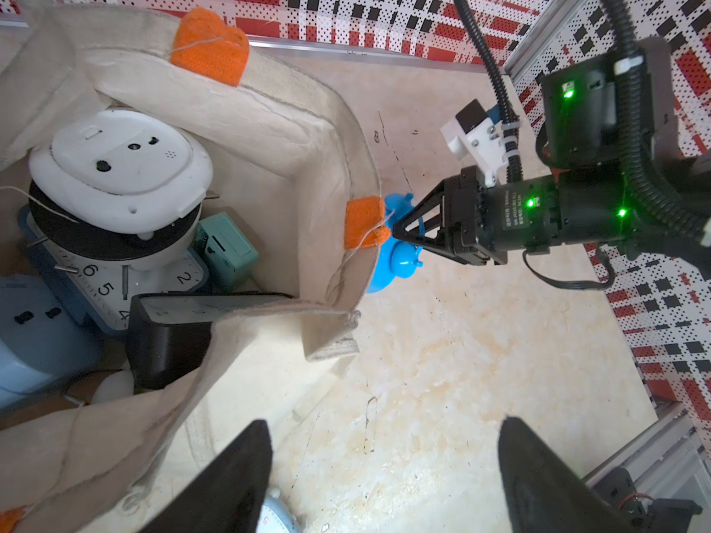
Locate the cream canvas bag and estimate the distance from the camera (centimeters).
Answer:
(273, 118), 24.4 centimeters

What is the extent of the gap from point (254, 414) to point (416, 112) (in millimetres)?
514

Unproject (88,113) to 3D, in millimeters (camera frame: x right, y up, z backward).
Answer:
(-176, 96, -222)

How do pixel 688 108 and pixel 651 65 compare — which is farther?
pixel 688 108

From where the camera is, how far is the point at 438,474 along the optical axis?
0.375m

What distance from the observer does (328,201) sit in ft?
0.810

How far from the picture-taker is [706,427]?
1.597 ft

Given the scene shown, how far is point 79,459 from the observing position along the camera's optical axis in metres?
0.174

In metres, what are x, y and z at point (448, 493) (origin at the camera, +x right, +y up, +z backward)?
(0.114, -0.259, -0.372)

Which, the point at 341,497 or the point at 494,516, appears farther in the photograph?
the point at 494,516

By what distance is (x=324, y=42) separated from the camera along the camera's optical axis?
1.848 ft

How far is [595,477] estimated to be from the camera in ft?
1.404

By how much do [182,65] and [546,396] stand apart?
55.7 cm

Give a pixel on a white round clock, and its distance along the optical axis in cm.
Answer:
(121, 165), 24.8 cm

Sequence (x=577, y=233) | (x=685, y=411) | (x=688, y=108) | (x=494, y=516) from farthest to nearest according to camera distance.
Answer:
(x=685, y=411), (x=688, y=108), (x=494, y=516), (x=577, y=233)

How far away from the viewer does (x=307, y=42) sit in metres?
0.549

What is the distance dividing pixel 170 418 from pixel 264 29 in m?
0.575

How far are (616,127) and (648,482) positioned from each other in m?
0.564

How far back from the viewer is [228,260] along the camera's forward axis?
12.64 inches
